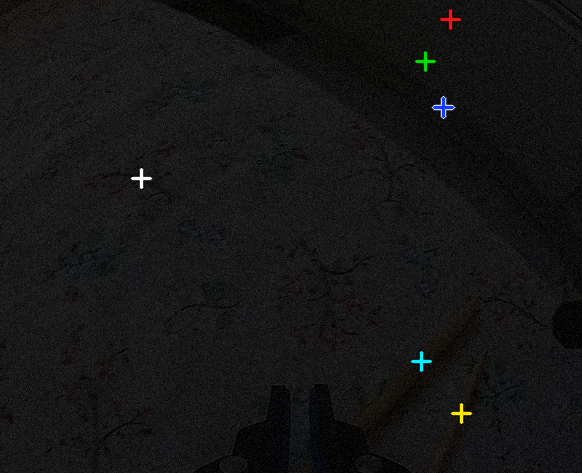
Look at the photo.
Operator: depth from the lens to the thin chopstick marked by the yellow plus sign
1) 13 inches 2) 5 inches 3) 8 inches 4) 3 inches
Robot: 2
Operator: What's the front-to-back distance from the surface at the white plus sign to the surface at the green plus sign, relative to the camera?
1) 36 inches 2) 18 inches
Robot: 2
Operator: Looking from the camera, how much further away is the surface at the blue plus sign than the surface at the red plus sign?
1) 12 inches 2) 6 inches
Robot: 2
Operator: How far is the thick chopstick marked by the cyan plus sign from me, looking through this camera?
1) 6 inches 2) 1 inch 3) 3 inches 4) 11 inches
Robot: 1
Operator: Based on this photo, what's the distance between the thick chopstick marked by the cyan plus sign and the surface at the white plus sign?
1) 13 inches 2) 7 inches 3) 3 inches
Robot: 2
